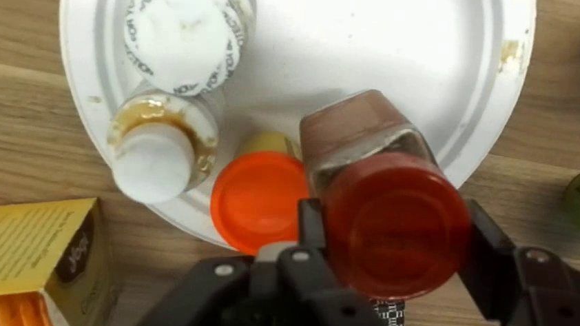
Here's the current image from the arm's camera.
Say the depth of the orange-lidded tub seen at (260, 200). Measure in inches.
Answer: 8.9 inches
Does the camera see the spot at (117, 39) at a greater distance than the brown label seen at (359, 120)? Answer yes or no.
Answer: yes
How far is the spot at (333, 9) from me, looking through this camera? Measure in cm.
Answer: 24.5 centimeters
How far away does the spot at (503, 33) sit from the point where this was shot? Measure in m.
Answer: 0.235 meters
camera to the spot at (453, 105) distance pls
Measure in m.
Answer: 0.263 meters
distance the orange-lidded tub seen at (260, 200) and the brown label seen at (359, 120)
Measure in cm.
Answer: 6.2 centimeters
